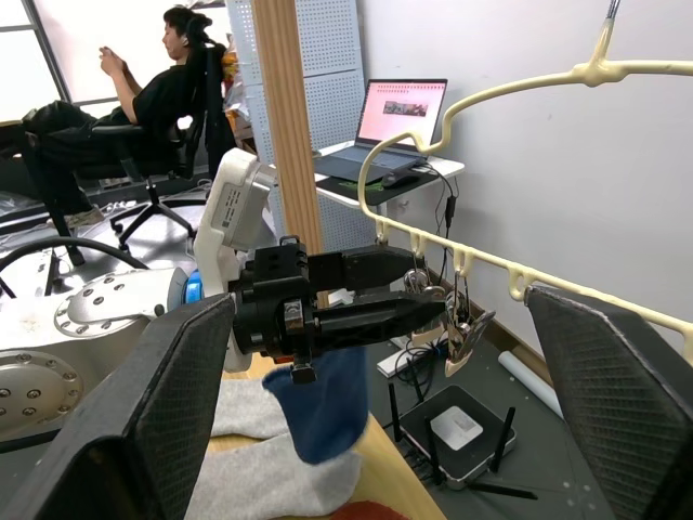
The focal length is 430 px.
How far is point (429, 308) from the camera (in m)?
0.224
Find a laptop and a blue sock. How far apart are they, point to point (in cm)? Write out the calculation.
Laptop: at (395, 120), depth ≈ 141.1 cm
Blue sock: at (326, 406), depth ≈ 30.9 cm
Offset in the image plane ≈ 59.6 cm
Depth offset = 141.1 - 30.9 = 110.2 cm
Straight-line distance = sqrt(offset in the image plane^2 + depth offset^2) = sqrt(59.6^2 + 110.2^2) = 125.3 cm
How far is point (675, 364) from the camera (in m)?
0.066
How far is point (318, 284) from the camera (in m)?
0.265
